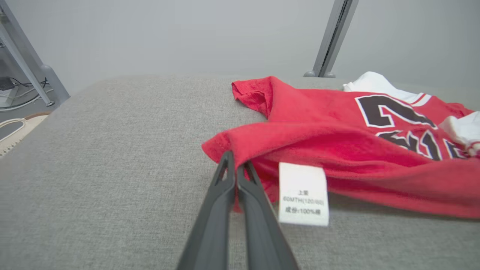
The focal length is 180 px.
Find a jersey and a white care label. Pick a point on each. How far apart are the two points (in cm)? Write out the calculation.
Jersey: pixel (362, 134), depth ≈ 11.1 cm
White care label: pixel (304, 199), depth ≈ 9.4 cm
Difference in the image plane ≈ 5.4 cm
Depth difference = 11.1 - 9.4 = 1.7 cm
Straight-line distance = √(difference in the image plane² + depth difference²) = √(5.4² + 1.7²) = 5.7 cm
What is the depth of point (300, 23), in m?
0.530
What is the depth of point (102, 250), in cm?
12.5
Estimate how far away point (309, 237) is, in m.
0.132
